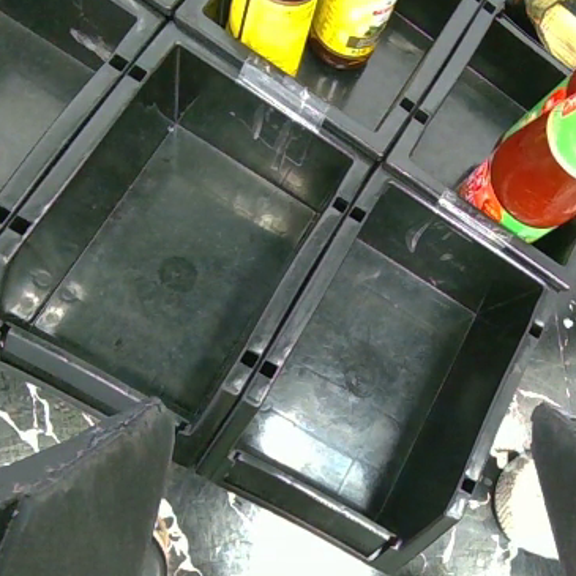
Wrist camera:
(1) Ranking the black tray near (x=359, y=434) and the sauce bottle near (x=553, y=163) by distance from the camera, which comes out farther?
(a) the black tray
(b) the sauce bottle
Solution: a
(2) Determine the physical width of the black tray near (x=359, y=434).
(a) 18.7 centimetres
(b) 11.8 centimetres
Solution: b
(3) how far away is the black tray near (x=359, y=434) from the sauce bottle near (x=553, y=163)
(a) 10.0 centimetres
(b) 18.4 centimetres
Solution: b
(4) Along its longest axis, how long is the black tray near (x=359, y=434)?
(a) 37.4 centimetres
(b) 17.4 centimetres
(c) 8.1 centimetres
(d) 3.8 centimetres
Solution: b
